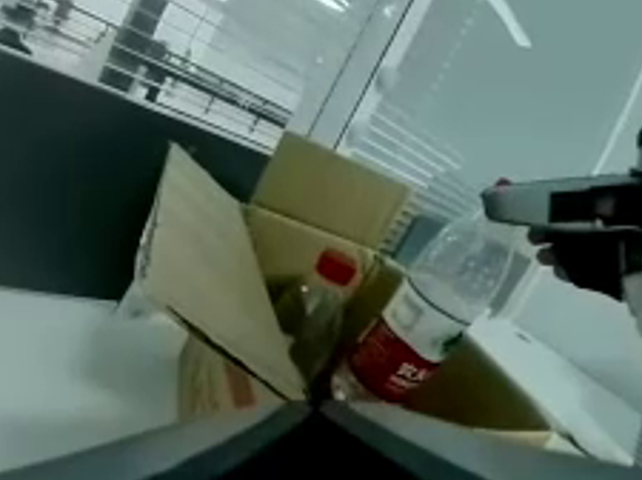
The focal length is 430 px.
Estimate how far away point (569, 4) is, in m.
0.903
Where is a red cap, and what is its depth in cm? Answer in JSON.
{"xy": [338, 267], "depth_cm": 34.7}
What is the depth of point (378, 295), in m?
0.500
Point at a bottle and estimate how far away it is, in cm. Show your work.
Location: (457, 275)
Endpoints: (394, 295), (456, 341)
Apparent span = sqrt((456 - 394)**2 + (341 - 295)**2) = 77 px
Actual span ~ 5.6 cm
Depth = focal length * actual span / apparent span = 430 * 5.6 / 77 = 31.3 cm
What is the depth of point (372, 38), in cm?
63.3
